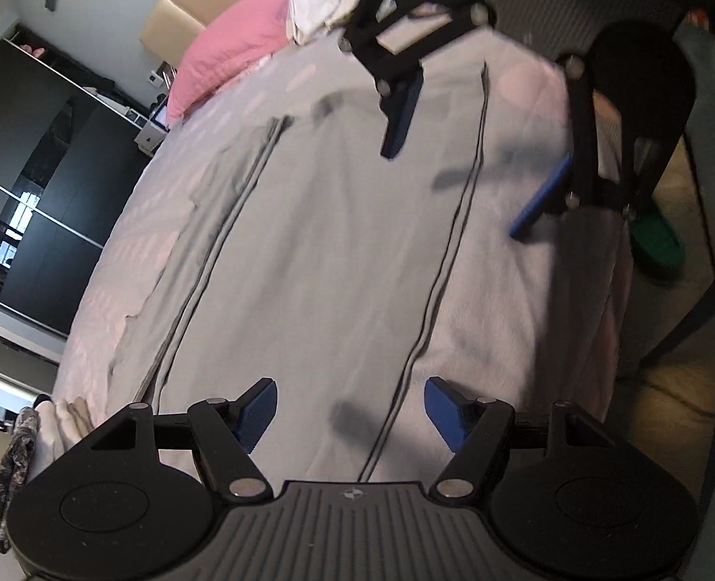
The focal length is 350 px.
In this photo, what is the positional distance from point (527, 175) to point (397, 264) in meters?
0.097

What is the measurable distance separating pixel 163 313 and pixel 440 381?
0.359m

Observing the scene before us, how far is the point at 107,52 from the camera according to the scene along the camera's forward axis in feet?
5.118

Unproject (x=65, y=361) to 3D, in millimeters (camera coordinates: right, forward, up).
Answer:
(-1221, 1077, -283)

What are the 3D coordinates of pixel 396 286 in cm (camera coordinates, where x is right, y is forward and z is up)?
(2.3, 20.4, 0.3)

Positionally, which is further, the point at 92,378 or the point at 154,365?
the point at 92,378

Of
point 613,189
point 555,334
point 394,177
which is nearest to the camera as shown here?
point 613,189

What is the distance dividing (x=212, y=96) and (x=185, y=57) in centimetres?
22.6

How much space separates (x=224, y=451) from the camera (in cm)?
7.1

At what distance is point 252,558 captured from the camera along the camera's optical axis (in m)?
0.041

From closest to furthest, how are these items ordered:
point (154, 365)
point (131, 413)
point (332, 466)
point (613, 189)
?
point (131, 413) < point (613, 189) < point (332, 466) < point (154, 365)

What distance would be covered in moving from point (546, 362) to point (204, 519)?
0.155 metres

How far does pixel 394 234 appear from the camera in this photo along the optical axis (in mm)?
224

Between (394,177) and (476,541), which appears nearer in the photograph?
(476,541)

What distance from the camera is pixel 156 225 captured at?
2.240ft

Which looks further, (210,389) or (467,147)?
(210,389)

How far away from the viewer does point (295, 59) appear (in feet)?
2.029

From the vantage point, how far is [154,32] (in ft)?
4.144

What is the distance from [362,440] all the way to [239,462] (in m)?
0.117

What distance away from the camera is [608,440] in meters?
0.066

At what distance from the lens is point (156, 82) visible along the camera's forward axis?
1842 mm

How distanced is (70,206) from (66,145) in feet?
1.569

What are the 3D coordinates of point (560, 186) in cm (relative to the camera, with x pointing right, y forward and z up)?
(9.7, 14.3, 5.0)
